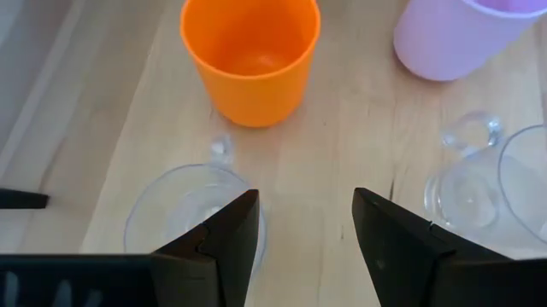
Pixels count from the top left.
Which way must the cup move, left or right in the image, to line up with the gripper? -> Left.
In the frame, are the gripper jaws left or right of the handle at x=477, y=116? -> Left.
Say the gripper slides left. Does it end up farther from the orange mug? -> No.
